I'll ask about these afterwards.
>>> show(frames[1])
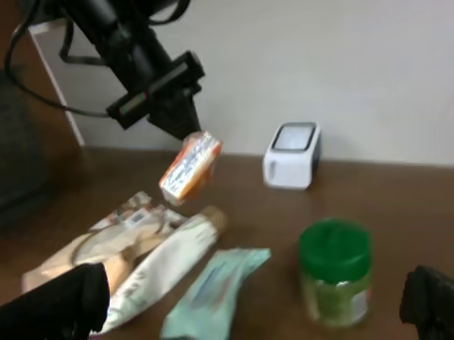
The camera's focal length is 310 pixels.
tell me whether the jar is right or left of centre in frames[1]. right
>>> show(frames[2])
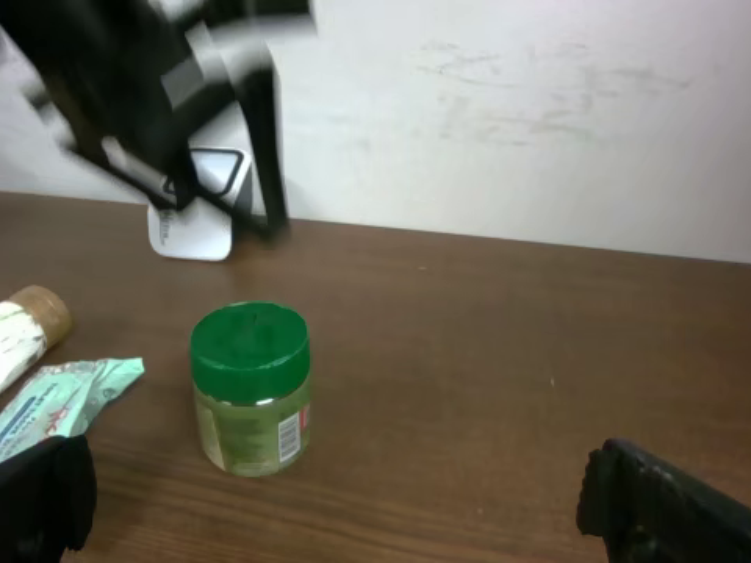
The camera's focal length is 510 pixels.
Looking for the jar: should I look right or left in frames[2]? left
